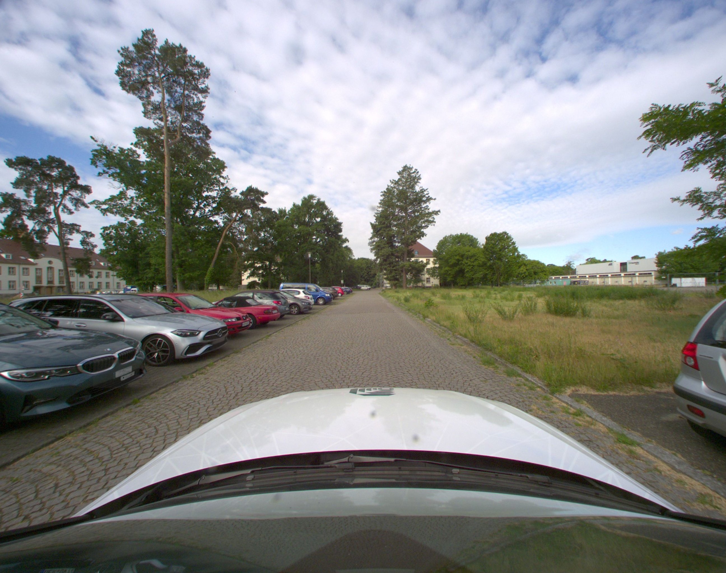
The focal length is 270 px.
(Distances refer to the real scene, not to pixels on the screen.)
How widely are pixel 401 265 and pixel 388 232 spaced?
795cm

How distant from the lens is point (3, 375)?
3.00 m

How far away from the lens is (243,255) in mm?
48299

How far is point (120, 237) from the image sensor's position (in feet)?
192

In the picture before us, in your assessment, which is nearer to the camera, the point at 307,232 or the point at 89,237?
the point at 89,237

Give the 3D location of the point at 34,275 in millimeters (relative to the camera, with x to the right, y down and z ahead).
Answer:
(-96815, -2625, 78707)

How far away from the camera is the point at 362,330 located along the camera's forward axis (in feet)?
30.1

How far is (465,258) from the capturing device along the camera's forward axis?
216 feet

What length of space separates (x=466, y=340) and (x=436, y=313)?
627 centimetres

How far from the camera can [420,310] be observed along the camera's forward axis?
1474 cm

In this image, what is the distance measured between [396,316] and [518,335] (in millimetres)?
7113

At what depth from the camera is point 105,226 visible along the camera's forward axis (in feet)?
192

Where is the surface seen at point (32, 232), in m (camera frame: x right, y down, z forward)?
(-48.45, -7.51, 39.18)

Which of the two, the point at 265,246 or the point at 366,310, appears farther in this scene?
the point at 265,246

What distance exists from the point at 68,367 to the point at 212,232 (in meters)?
51.5

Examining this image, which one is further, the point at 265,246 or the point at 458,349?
the point at 265,246

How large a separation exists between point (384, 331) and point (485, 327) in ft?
10.4

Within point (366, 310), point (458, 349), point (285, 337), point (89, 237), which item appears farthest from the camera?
point (89, 237)

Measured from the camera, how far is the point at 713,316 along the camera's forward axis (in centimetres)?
241

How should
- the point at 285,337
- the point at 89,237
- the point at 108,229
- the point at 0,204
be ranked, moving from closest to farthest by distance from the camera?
1. the point at 285,337
2. the point at 0,204
3. the point at 89,237
4. the point at 108,229

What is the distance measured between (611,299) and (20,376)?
24144 millimetres

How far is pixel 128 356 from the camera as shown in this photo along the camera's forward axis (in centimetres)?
408

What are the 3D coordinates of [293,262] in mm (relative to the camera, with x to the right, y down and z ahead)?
(-16949, -5013, 62185)
